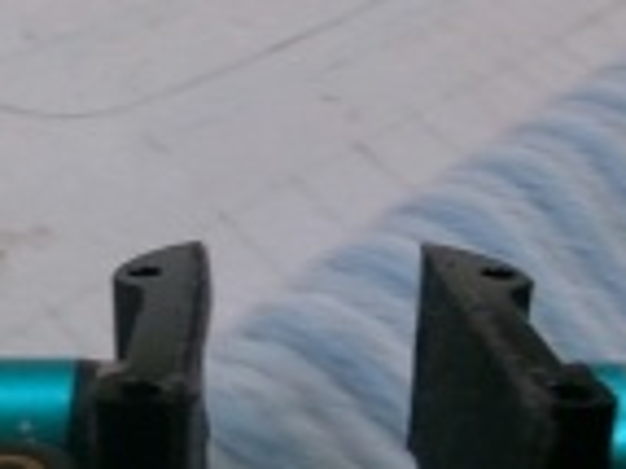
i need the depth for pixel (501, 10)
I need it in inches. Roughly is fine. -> 10 in
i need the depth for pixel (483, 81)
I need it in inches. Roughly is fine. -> 9 in
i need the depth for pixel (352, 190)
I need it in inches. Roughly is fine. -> 8 in
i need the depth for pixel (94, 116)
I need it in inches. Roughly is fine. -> 7 in
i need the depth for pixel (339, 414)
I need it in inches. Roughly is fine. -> 6 in
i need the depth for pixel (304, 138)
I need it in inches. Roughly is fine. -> 8 in
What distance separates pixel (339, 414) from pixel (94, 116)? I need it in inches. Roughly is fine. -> 3 in
